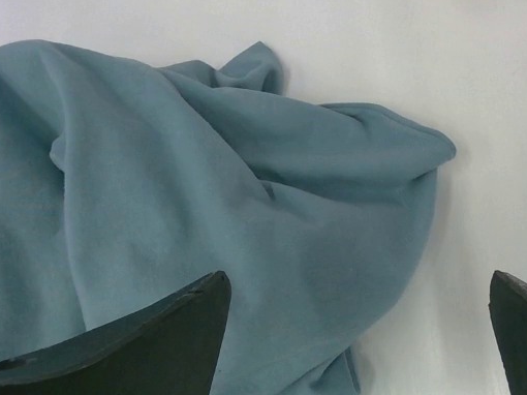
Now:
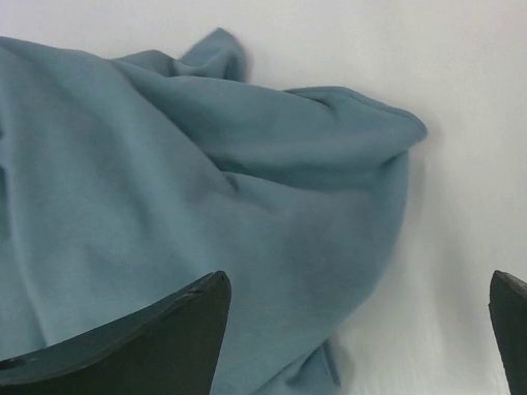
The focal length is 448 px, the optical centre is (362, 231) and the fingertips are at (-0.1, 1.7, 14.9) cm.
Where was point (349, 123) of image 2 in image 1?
[381, 139]
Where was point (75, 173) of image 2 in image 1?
[126, 174]
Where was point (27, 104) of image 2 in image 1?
[85, 109]
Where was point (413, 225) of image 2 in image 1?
[438, 241]
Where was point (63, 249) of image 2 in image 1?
[110, 246]
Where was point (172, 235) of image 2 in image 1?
[211, 238]
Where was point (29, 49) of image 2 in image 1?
[89, 57]
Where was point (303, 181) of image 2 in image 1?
[336, 193]
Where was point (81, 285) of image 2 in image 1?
[124, 280]
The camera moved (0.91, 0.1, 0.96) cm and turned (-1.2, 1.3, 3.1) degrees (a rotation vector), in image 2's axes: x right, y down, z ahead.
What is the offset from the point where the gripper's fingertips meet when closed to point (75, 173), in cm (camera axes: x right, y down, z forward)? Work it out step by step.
In image 1: (126, 174)
Lens distortion: small
Corrected for the turn = (126, 174) rotated by (1.2, -1.3, -3.1) degrees = (109, 177)
Parallax in x = 109 - 75 = 34 px
Pixels from centre = 109 - 362 = -253 px
Depth = (focal length × move right - pixels from centre × move ahead) / parallax = (448 × 0.91 - (-253) × 0.96) / 34 = (407.68 - (-242.88)) / 34 = 650.56 / 34 = 19.1 cm
Right of the camera ≈ -12.4 cm
Down from the camera ≈ -2.5 cm
Offset = (right, down, depth) - fingertips = (-12.4, -2.5, 19.1) - (-0.1, 1.7, 14.9) = (-12.3, -4.2, 4.2) cm
Between the fingers? no
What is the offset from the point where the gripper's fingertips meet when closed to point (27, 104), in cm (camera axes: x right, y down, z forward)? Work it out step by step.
In image 1: (85, 109)
Lens distortion: small
Corrected for the turn = (85, 109) rotated by (1.2, -1.3, -3.1) degrees = (63, 113)
Parallax in x = 63 - 27 = 36 px
Pixels from centre = 63 - 362 = -299 px
Depth = (focal length × move right - pixels from centre × move ahead) / parallax = (448 × 0.91 - (-299) × 0.96) / 36 = (407.68 - (-287.04)) / 36 = 694.72 / 36 = 19.3 cm
Right of the camera ≈ -14.6 cm
Down from the camera ≈ -5.5 cm
Offset = (right, down, depth) - fingertips = (-14.6, -5.5, 19.3) - (-0.1, 1.7, 14.9) = (-14.5, -7.2, 4.4) cm
Between the fingers? no
